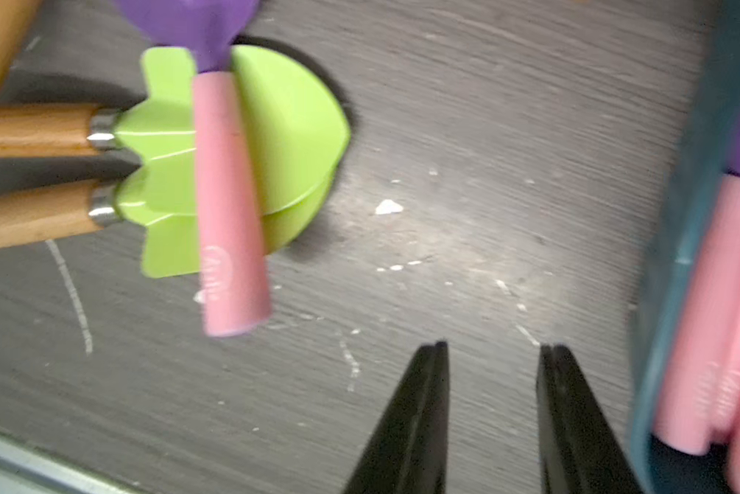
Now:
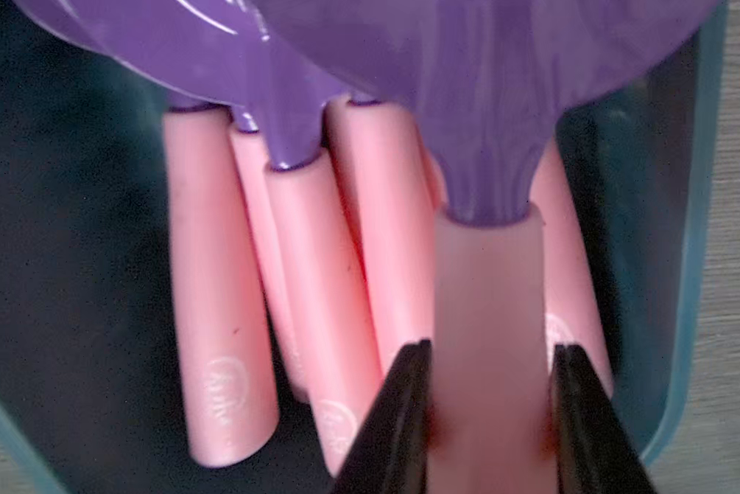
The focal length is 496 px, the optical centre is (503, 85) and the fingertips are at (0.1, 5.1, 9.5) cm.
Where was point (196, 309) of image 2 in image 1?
[705, 319]
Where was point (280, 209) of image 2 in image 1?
out of view
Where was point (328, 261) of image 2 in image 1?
out of view
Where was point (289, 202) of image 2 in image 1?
out of view
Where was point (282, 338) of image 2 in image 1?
[722, 371]
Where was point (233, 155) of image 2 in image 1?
out of view
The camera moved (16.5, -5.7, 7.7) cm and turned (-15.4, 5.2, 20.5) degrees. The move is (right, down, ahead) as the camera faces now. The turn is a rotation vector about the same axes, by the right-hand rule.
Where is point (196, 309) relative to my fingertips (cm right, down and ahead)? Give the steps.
In image 1: (705, 319)
Lens distortion: small
With the camera's turn undone = (705, 319) rotated by (15.4, -5.2, -20.5) degrees = (683, 101)
Disparity in x = 683 - 196 = 487 px
Pixels from centre = 683 - 503 = 180 px
Depth = (focal length · move right - pixels from centre · move ahead) / disparity = (496 · 16.5 - 180 · 7.7) / 487 = (8184 - 1386) / 487 = 6798 / 487 = 14.0 cm
Right of the camera ≈ -8.7 cm
Down from the camera ≈ 5.8 cm
Offset = (right, down, depth) - fingertips = (-8.7, 5.8, 14.0) - (0.1, 5.1, 9.5) = (-8.8, 0.7, 4.5) cm
Would closing now pinch that exact spot? no
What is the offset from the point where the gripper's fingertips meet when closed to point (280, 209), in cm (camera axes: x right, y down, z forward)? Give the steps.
In image 1: out of view, so can't triangulate
Depth by eye ≈ 13.0 cm
Right of the camera ≈ -5.9 cm
Down from the camera ≈ 3.0 cm
Offset = (right, down, depth) - fingertips = (-5.9, 3.0, 13.0) - (0.1, 5.1, 9.5) = (-6.0, -2.1, 3.5) cm
Would closing now pinch that exact spot? no
